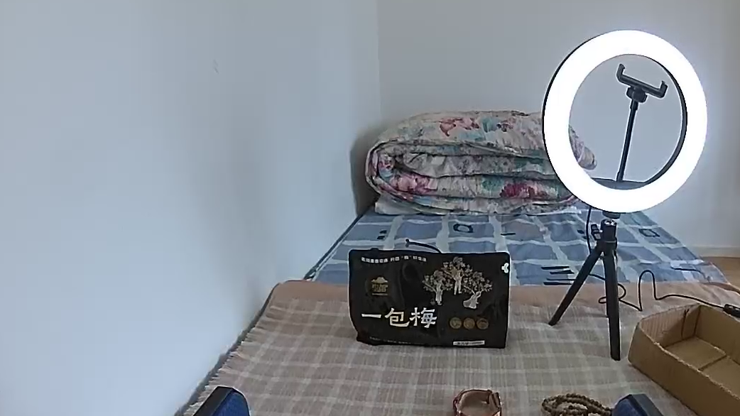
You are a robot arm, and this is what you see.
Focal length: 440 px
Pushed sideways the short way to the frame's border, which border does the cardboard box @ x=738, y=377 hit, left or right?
right

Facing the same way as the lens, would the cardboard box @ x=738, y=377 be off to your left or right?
right

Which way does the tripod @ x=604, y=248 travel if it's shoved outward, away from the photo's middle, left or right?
right

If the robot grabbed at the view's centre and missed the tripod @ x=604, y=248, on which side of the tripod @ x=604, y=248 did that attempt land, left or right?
left

